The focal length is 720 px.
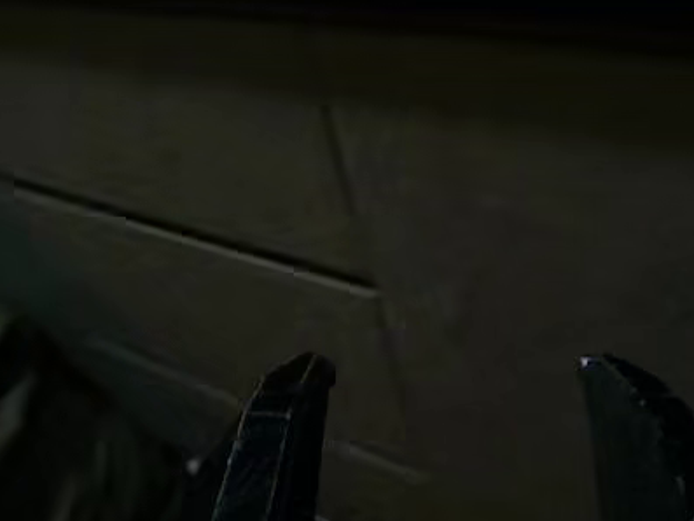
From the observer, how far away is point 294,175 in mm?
425

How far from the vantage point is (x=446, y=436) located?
54.3 centimetres

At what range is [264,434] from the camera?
0.08m

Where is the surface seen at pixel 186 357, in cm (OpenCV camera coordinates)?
(-15.9, 9.7, 72.1)

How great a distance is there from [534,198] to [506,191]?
0.047ft

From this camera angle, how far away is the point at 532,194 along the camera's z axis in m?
0.33

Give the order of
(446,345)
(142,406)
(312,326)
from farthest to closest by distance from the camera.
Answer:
(142,406), (312,326), (446,345)

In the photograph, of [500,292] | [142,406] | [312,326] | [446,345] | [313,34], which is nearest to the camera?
[313,34]

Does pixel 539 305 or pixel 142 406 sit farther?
pixel 142 406

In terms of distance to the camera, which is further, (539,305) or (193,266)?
(193,266)

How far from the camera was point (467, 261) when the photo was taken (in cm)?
39.2

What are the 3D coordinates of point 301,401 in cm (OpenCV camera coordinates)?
(-0.6, 1.7, 8.8)

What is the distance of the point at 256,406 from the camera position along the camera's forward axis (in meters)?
0.09

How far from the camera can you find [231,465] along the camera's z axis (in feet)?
0.25

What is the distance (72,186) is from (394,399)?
0.999 ft

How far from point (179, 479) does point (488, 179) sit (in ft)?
2.54

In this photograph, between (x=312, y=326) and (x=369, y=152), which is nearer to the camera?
(x=369, y=152)

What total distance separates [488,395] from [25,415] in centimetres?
57.9

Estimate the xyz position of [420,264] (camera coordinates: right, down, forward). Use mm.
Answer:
(43, 2, 417)

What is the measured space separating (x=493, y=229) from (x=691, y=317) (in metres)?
0.11

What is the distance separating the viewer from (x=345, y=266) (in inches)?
18.08

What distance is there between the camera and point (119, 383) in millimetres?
886

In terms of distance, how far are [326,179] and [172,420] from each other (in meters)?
0.57
